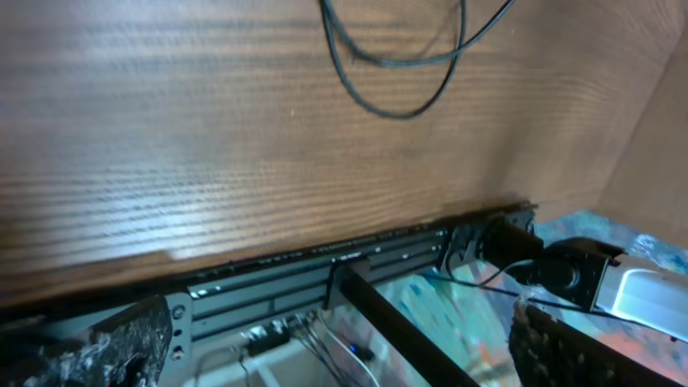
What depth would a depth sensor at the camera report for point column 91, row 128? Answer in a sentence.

The camera sees point column 91, row 128 at a depth of 19.0 centimetres.

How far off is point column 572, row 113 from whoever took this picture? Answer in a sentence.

The camera is separated from point column 572, row 113 by 55.1 centimetres.

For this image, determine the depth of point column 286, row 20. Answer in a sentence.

Seen from the camera, point column 286, row 20 lies at a depth of 22.9 centimetres.

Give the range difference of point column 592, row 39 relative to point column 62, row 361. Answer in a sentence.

The range offset of point column 592, row 39 beyond point column 62, row 361 is 43.1 centimetres.

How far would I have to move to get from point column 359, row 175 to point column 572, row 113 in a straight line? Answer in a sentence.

The actual distance between point column 359, row 175 and point column 572, row 113 is close to 42.8 centimetres.

